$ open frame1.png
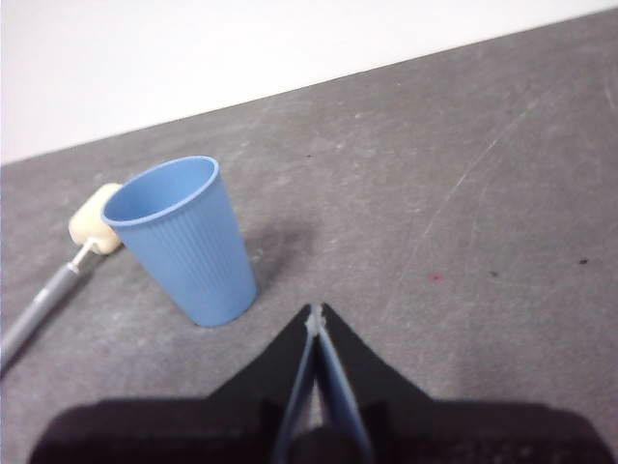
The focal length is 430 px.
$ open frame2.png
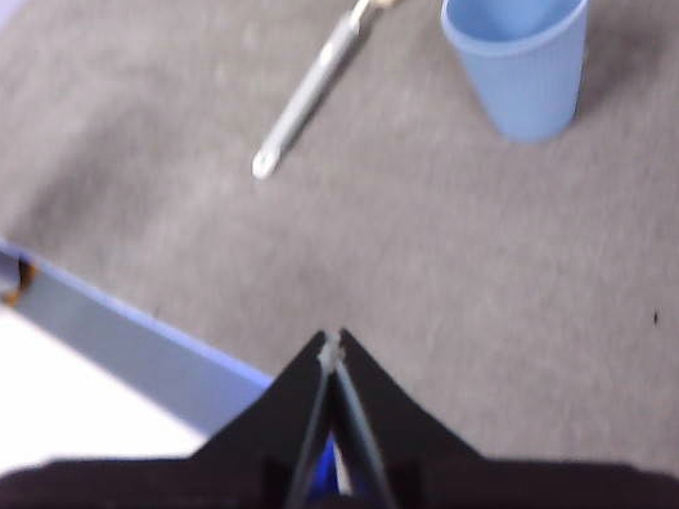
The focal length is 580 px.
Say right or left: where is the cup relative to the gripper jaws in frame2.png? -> Right.
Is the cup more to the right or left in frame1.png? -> Left.
